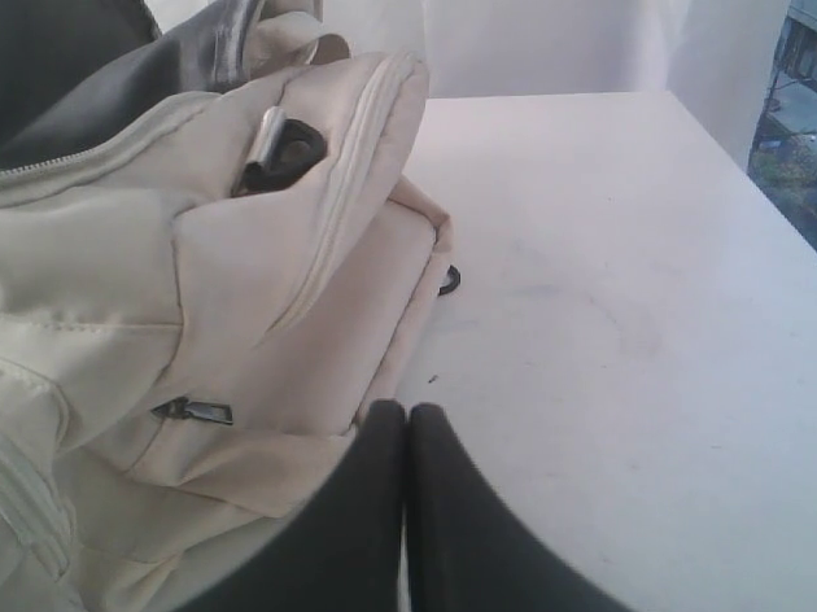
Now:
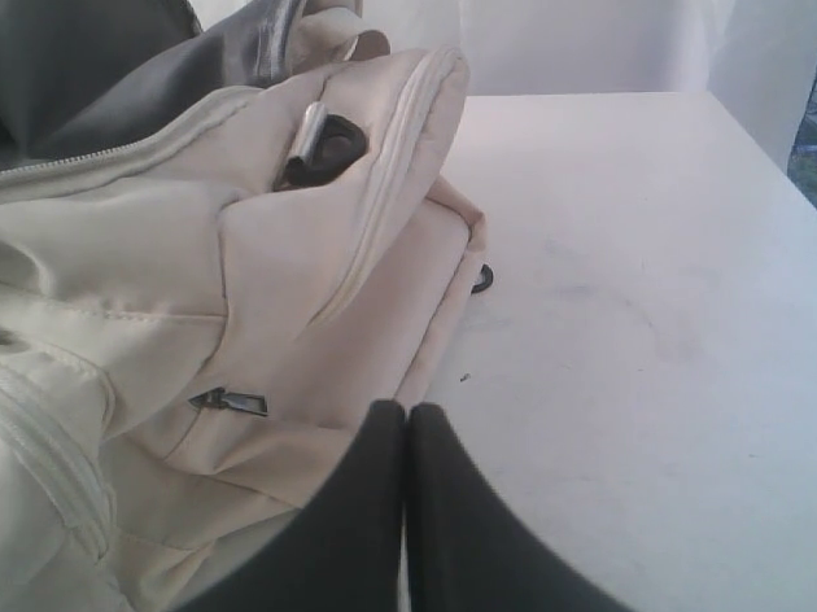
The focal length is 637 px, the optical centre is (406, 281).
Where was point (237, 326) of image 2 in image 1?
[194, 334]
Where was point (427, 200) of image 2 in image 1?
[392, 202]
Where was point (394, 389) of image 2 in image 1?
[362, 394]
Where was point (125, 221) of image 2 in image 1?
[75, 230]
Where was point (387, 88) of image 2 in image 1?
[345, 92]
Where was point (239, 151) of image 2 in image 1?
[195, 157]
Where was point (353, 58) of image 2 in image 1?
[313, 62]
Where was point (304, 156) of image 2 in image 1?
[262, 161]
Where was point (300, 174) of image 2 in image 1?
[258, 179]
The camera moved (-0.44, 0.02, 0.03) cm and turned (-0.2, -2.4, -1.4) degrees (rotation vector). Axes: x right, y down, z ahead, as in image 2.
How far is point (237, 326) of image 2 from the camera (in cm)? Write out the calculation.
Match in image 1: (194, 334)
Lens distortion: small
Corrected for the turn = (194, 334) rotated by (0.2, 2.4, 1.4) degrees = (222, 326)
Parallax in x = 222 − 237 = -15 px
Pixels from centre = 222 − 406 = -184 px
Depth = (focal length × move right − pixels from centre × move ahead) ÷ parallax = (637 × (-0.44) − (-184) × 0.03) ÷ (-15) = (-280.28 − (-5.52)) ÷ (-15) = -274.76 ÷ (-15) = 18.3 cm
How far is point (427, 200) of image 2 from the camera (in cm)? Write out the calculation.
Match in image 1: (392, 202)
Lens distortion: small
Corrected for the turn = (392, 202) rotated by (0.2, 2.4, 1.4) degrees = (421, 200)
Parallax in x = 421 − 427 = -6 px, too small to triangulate
Estimated depth ≈ 41.3 cm
